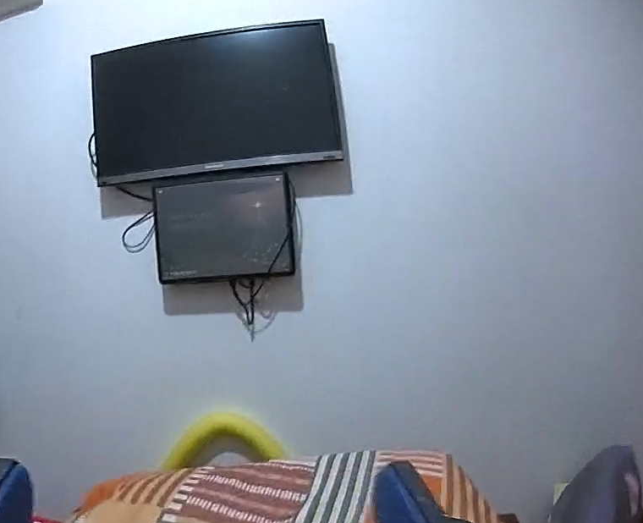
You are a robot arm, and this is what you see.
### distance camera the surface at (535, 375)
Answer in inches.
Approximately 59.1 in.

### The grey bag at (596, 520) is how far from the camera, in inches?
Approximately 48.9 in.

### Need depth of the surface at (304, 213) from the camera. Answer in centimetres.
Approximately 150.3 cm.

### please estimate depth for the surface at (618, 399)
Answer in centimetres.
Approximately 150.4 cm.

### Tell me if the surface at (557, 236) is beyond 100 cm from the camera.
Yep.

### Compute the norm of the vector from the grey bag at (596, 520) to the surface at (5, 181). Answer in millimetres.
Approximately 2138 mm.

